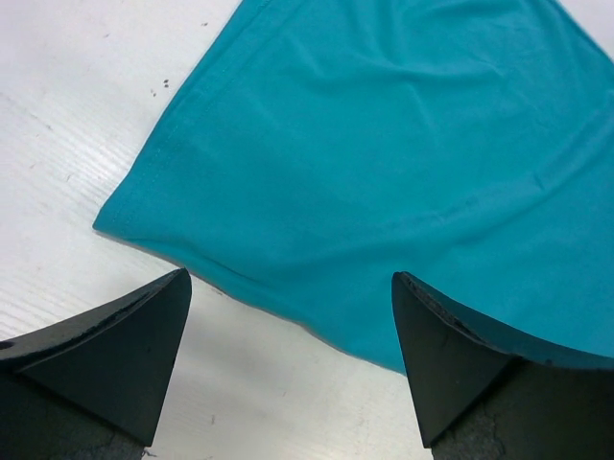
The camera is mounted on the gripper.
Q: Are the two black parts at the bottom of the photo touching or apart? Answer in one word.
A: apart
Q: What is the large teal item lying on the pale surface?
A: a piece of cloth
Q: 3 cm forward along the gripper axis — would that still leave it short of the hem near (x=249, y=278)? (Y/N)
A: Y
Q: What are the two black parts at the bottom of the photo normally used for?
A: gripping objects
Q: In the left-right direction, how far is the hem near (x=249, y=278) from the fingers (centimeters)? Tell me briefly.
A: Looks like 3.2 cm to the left.
